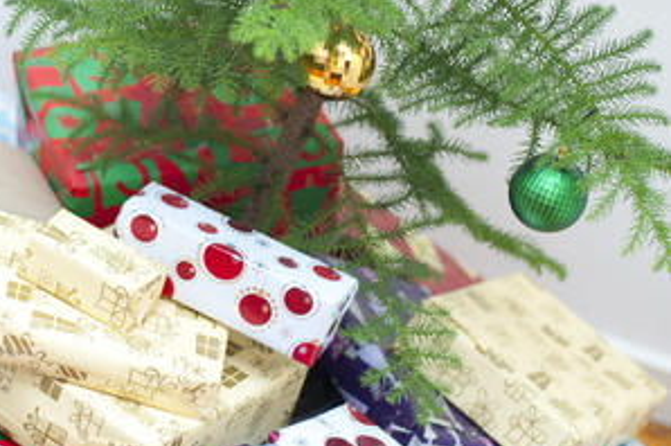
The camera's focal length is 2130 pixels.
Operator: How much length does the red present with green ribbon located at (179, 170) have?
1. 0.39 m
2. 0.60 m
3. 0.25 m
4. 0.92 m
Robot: 3
